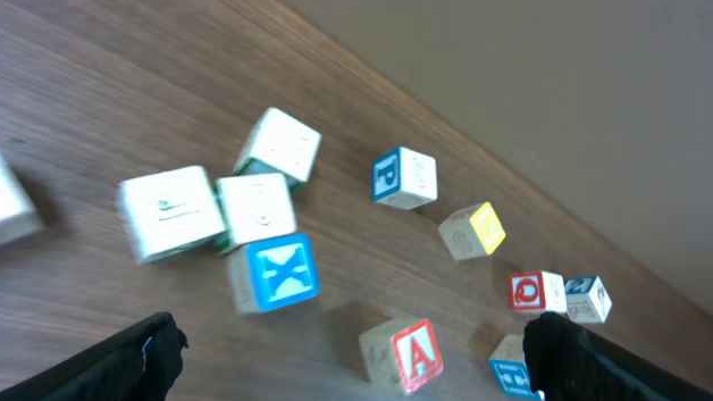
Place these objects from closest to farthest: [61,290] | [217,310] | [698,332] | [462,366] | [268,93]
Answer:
1. [61,290]
2. [217,310]
3. [268,93]
4. [462,366]
5. [698,332]

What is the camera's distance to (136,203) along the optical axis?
141mm

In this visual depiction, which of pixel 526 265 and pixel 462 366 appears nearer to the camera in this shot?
pixel 462 366

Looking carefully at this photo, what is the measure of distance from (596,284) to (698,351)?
0.353m

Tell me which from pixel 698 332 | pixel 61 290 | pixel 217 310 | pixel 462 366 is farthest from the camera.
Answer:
pixel 698 332

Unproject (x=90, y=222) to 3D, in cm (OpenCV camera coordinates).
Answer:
(-11.3, 0.9, 15.5)

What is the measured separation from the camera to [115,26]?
0.600ft

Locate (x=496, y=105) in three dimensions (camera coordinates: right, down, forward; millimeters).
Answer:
(110, -75, 288)

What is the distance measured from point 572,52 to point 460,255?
0.502 ft

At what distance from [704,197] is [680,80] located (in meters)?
0.162

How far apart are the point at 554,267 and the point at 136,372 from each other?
1.202 feet

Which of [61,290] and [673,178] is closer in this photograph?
[61,290]

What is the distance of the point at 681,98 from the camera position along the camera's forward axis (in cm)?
24.5

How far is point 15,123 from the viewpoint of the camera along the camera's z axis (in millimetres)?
150

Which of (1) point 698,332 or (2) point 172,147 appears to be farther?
(1) point 698,332

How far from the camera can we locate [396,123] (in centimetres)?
28.0

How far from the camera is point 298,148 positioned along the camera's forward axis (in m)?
0.189

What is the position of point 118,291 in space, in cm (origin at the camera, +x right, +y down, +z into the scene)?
(-10.0, 3.8, 15.4)

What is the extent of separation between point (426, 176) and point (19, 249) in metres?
0.202

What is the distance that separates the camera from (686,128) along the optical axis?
267 mm

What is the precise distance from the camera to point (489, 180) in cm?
33.0

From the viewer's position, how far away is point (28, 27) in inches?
6.37

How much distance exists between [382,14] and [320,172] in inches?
4.41
